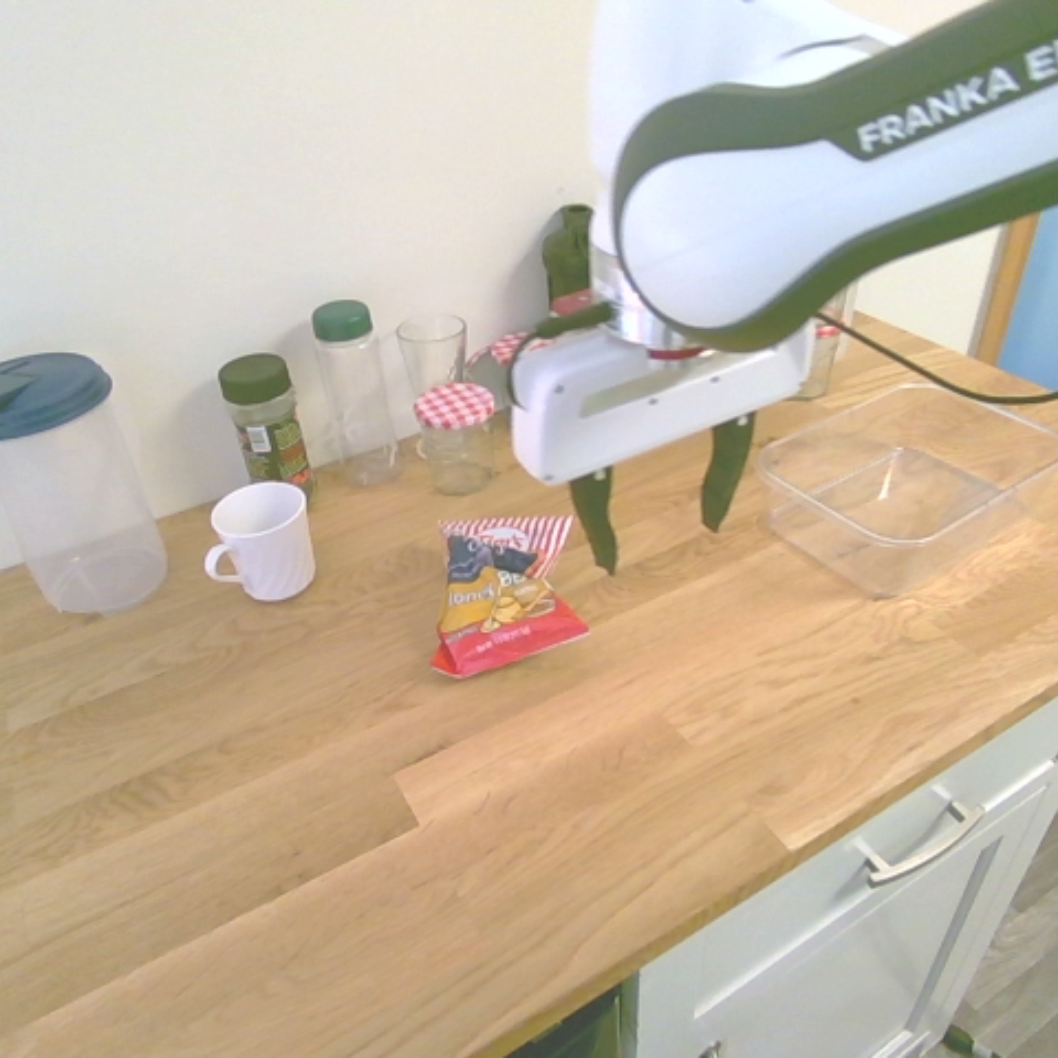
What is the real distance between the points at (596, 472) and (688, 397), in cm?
7.1
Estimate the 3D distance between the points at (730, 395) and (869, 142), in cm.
26.6
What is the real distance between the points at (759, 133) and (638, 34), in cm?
12.9
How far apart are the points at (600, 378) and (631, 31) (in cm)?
16.8
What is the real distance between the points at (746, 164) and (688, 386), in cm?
22.4
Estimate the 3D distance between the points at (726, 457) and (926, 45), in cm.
33.3
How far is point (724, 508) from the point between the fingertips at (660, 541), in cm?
5.0
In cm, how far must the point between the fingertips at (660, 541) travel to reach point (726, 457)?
7.6
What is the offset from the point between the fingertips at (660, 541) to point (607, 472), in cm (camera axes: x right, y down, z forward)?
-4.5, -4.3, -7.5
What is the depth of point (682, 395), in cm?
52.1
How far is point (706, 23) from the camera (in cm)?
37.7
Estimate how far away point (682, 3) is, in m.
0.37
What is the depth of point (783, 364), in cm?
54.4
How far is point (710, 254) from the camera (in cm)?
31.7
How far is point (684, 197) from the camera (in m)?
0.31
